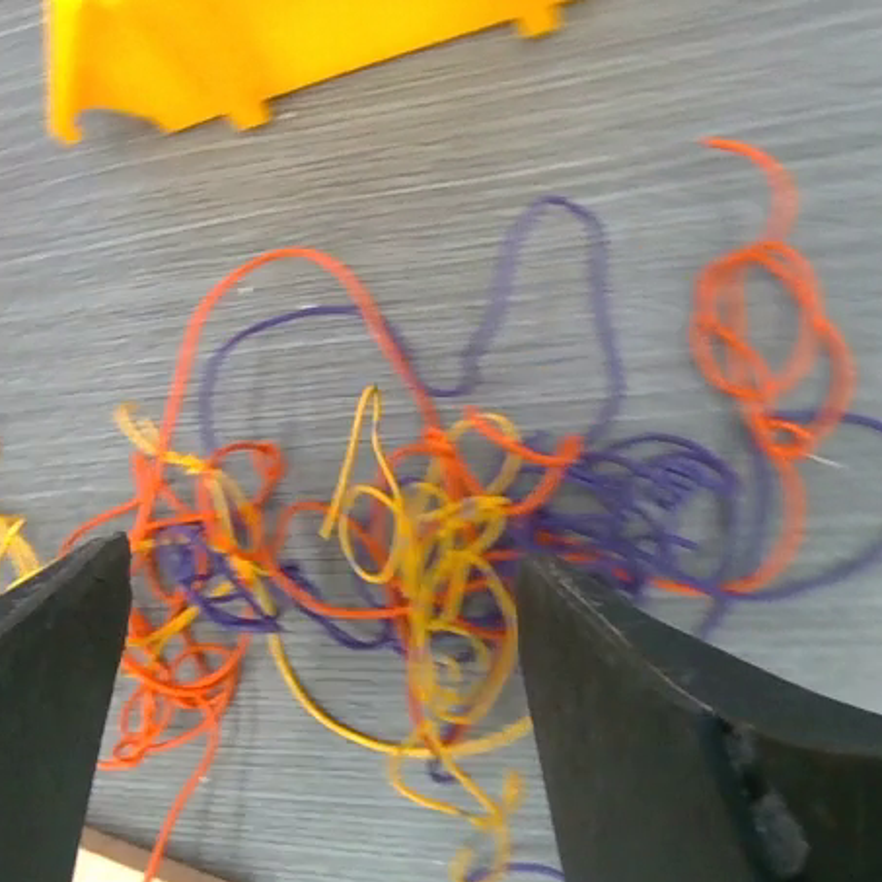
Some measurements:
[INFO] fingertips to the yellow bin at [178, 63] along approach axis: 0.155 meters
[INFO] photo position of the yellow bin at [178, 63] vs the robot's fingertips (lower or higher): higher
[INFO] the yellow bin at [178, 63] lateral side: left
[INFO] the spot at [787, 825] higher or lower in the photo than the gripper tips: lower
